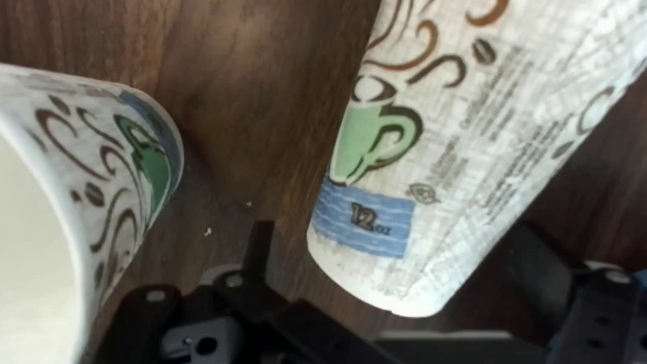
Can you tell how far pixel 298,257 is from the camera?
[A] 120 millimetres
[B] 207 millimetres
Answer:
B
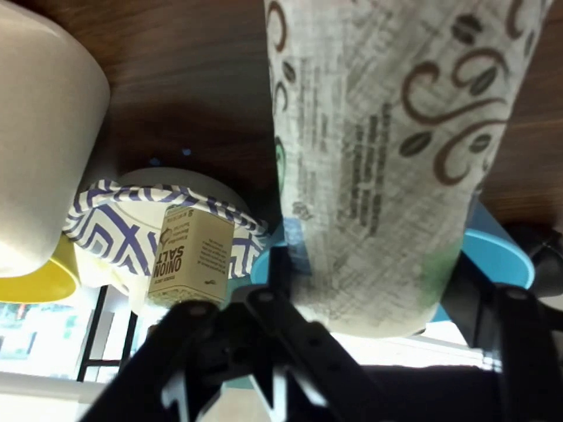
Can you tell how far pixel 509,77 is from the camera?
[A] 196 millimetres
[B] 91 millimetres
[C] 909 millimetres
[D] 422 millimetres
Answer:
B
